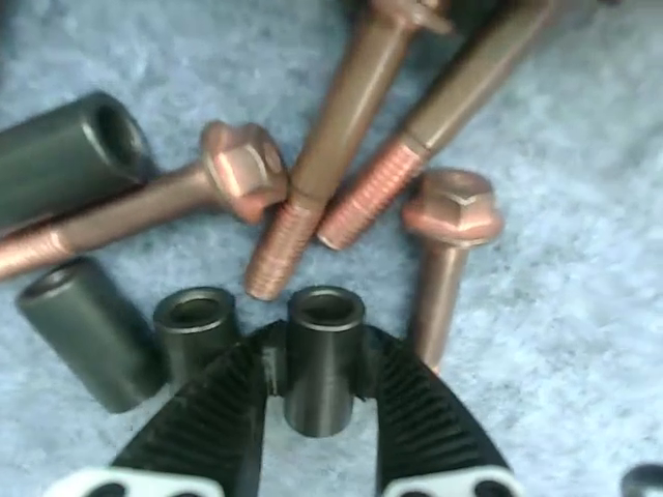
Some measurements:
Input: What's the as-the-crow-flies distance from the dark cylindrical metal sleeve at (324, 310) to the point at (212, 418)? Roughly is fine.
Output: 0.03 m
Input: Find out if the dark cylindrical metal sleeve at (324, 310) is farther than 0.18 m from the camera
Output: nope
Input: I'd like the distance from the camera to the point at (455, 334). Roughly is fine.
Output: 0.12 m
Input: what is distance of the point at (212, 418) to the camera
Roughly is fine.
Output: 0.09 m
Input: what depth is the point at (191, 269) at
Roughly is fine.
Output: 0.11 m
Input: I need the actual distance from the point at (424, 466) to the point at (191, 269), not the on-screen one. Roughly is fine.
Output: 0.07 m
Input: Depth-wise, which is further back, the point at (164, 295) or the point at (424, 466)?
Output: the point at (164, 295)
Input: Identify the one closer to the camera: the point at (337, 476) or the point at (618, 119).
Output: the point at (618, 119)
